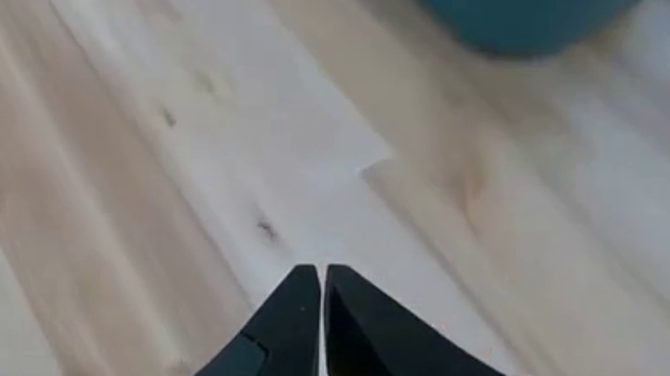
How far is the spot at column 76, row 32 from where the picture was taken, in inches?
11.2 in from the camera.
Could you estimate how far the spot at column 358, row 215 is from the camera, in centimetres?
It's about 25.2 cm away.
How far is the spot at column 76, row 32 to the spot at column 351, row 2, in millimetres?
~155 mm
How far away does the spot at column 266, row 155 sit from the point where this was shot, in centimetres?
Around 26.1 cm.
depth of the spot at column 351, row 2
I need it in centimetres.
The spot at column 351, row 2 sits about 31.6 cm away.
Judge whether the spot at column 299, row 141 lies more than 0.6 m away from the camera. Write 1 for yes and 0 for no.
0
